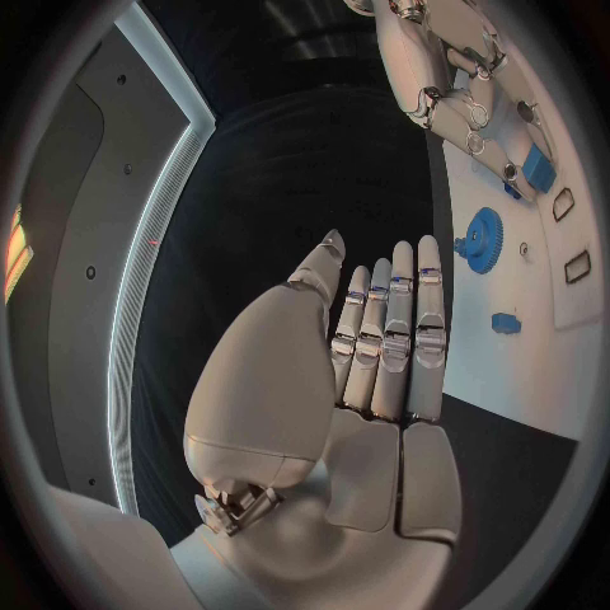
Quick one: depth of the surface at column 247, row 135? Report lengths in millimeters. 973 mm
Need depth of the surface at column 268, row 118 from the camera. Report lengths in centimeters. 92.8 cm
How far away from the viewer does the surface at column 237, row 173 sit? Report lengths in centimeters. 90.3 cm
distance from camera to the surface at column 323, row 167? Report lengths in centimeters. 70.1 cm
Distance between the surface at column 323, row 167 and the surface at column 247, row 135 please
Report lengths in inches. 29.6 in
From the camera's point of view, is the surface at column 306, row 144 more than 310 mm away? Yes
